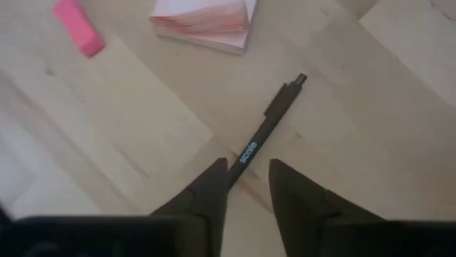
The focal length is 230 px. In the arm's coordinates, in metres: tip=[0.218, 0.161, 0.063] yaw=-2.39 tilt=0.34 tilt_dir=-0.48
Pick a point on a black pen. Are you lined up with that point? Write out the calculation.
Black pen: at (265, 130)
Spot straight below the gripper: (251, 147)
Gap right in the image ≈ 0.010 m
Gap up in the image ≈ 0.014 m
Image right, in the arm's axes = (cos(yaw), sin(yaw)) = (cos(-2.39), sin(-2.39)) = (-0.731, -0.683)
Image up, in the arm's axes = (-sin(yaw), cos(yaw)) = (0.683, -0.731)
Move = gap right × image right + gap up × image up = 0.010 × (-0.731, -0.683) + 0.014 × (0.683, -0.731) = (0.002, -0.017) m
Goal = tip + move = (0.218, 0.161) + (0.002, -0.017) = (0.220, 0.144) m
Length of the move = √(0.002² + (-0.017)²) = 0.017 m
Lined up (within 0.02 m)? 0.017 < 0.02, so yes
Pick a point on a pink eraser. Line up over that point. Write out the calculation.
Pink eraser: at (78, 26)
Spot straight below the gripper: (251, 147)
Gap right in the image ≈ -0.143 m
Gap up in the image ≈ 0.098 m
Image right, in the arm's axes = (cos(yaw), sin(yaw)) = (cos(-2.39), sin(-2.39)) = (-0.731, -0.683)
Image up, in the arm's axes = (-sin(yaw), cos(yaw)) = (0.683, -0.731)
Move = gap right × image right + gap up × image up = -0.143 × (-0.731, -0.683) + 0.098 × (0.683, -0.731) = (0.171, 0.026) m
Goal = tip + move = (0.218, 0.161) + (0.171, 0.026) = (0.389, 0.187) m
Length of the move = √(0.171² + 0.026²) = 0.173 m
Lined up already (within 0.02 m)? 0.173 ≥ 0.02, so no
